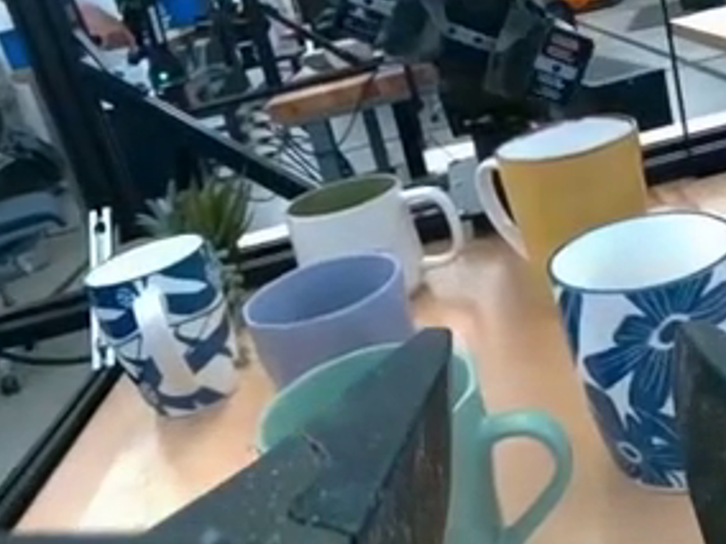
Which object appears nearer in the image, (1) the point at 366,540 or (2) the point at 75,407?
(1) the point at 366,540

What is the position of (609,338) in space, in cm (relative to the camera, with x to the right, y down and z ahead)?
(10.3, 2.8, 33.8)

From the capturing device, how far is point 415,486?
0.259ft

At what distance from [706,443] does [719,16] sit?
0.642m

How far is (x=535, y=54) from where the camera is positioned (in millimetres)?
582

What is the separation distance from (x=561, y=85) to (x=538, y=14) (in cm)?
5.5

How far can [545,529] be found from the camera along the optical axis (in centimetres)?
37.2

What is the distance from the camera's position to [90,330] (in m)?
0.922

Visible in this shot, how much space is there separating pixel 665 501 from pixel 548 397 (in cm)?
11.9

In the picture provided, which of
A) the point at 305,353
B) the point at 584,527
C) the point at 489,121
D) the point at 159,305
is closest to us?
the point at 584,527

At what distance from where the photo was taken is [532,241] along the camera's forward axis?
1.978 ft

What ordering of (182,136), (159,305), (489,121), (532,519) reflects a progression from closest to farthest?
(532,519) → (159,305) → (489,121) → (182,136)

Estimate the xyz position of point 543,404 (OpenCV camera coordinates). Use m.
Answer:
(0.103, 0.075, 0.465)

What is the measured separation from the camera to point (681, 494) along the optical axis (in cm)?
36.2

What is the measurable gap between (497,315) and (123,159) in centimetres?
49.3

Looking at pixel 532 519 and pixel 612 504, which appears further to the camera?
pixel 612 504

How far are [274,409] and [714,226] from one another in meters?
0.209

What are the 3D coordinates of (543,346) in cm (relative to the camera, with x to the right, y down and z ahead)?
(11.7, 4.8, 52.9)

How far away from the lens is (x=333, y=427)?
78 mm

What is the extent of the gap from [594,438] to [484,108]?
0.389 metres

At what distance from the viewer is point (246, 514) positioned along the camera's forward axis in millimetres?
64

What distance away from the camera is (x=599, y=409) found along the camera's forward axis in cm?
36.9
